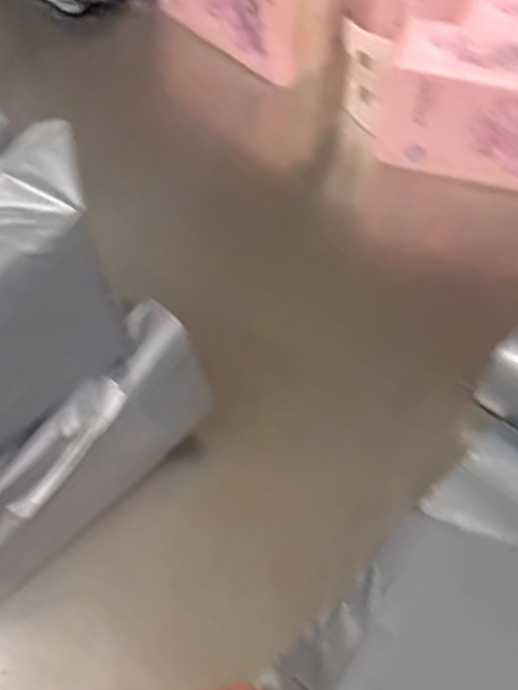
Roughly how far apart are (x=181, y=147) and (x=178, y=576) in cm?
66.5

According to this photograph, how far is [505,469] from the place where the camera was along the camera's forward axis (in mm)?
648

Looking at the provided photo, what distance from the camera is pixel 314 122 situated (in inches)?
41.83

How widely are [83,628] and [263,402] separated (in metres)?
0.289

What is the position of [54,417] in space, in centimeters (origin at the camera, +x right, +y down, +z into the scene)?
(-14.4, 5.2, 53.9)

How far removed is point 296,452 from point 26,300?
37.9 centimetres

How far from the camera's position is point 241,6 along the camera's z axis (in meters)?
0.963

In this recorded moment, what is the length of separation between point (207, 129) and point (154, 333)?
0.593m

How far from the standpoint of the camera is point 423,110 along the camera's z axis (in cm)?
85.4

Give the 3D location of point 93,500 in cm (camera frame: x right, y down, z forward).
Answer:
(-13.2, 12.4, 61.0)

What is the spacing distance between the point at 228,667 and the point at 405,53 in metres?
0.633

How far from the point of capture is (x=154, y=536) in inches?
26.32

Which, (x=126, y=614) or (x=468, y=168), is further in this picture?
(x=468, y=168)

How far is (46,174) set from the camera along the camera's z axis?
48.2 centimetres

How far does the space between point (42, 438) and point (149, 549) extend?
17.9 cm

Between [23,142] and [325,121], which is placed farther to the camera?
[325,121]

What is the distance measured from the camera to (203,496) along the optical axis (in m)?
0.713

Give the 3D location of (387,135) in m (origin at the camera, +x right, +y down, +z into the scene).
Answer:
(0.148, -0.240, 0.908)

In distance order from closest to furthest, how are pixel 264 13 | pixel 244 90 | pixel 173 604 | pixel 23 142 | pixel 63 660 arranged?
pixel 23 142 → pixel 63 660 → pixel 173 604 → pixel 264 13 → pixel 244 90

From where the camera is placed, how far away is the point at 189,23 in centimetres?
105.9

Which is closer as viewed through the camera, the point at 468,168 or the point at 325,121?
the point at 468,168

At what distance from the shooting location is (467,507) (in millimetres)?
624

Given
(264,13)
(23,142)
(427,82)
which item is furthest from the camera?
(264,13)
